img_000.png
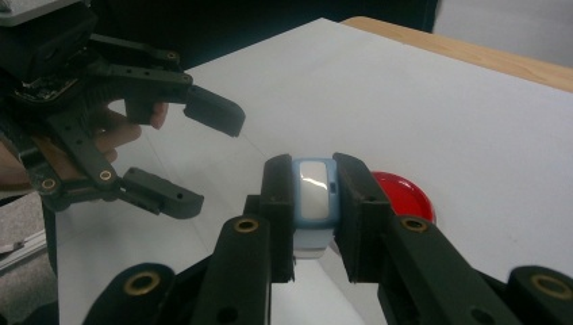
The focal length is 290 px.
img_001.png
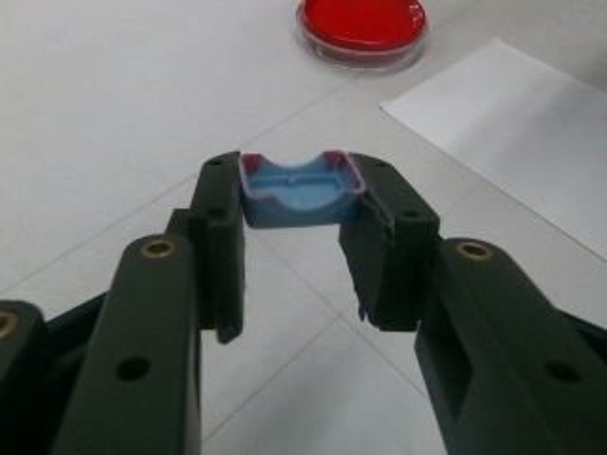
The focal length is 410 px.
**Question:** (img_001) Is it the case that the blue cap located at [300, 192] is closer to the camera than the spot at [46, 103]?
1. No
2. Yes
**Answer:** 2

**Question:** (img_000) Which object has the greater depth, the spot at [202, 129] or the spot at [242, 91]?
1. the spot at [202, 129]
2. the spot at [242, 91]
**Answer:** 2

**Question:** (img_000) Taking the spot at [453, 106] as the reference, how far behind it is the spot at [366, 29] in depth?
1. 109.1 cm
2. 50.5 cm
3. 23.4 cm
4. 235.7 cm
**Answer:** 3

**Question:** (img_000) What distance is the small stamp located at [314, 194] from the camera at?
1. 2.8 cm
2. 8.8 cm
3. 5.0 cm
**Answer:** 2

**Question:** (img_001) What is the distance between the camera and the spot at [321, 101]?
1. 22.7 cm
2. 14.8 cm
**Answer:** 1

